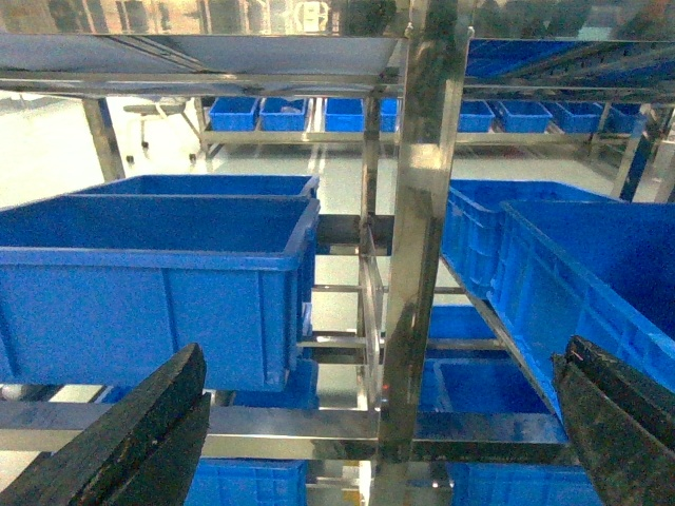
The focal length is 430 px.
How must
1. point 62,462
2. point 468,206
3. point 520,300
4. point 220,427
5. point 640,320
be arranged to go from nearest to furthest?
point 62,462
point 640,320
point 220,427
point 520,300
point 468,206

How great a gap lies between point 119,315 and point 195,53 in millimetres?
281

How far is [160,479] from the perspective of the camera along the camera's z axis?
7.7 cm

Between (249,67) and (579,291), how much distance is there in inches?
16.75

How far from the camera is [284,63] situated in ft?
1.48

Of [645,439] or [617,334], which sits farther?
[617,334]

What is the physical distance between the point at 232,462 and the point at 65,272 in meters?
0.42

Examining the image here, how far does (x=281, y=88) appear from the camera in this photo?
0.69 metres

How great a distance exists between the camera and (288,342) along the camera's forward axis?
494 mm

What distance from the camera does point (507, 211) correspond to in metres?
0.61

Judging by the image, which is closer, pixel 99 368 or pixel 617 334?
pixel 617 334

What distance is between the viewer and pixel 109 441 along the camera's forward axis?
0.226ft

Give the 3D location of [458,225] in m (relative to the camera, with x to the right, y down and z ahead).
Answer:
(0.230, -0.080, 0.891)

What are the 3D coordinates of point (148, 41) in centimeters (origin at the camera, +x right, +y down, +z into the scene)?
(-15.5, -17.2, 32.8)

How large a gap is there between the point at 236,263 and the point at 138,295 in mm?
118

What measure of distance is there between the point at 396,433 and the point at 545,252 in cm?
27.3

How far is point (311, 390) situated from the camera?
3.243 feet

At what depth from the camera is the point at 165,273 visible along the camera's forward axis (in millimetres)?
438

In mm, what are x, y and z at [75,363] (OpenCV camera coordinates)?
(-313, 115, 487)

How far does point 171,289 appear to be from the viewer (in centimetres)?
44.8

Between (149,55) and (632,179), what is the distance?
1098 mm

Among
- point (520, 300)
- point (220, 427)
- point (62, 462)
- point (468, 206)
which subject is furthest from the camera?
point (468, 206)

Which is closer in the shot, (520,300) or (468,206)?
(520,300)
